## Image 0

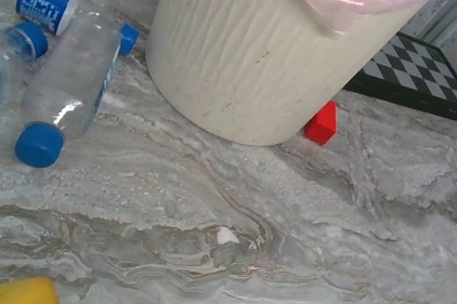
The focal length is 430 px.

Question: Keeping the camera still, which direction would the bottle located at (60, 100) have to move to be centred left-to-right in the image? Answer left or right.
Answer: right

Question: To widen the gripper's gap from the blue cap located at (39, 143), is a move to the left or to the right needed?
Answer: right

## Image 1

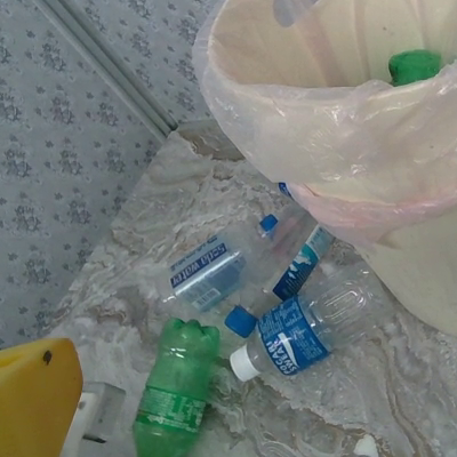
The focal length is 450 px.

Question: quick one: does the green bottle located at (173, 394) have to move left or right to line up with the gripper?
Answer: right

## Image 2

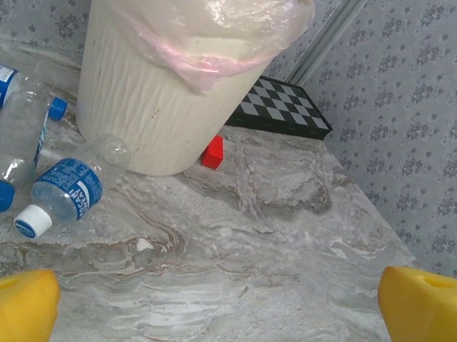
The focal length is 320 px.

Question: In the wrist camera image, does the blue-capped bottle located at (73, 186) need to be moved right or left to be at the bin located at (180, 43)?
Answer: right

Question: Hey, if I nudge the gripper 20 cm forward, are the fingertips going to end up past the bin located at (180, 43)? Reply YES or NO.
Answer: NO

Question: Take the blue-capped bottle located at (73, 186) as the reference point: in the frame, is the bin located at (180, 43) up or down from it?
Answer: up

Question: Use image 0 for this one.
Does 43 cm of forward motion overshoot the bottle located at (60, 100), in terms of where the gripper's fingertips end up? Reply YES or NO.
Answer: YES

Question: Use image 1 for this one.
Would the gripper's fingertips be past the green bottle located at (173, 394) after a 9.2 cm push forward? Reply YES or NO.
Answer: NO

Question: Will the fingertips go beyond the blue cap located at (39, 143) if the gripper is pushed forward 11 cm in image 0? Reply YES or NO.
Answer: NO

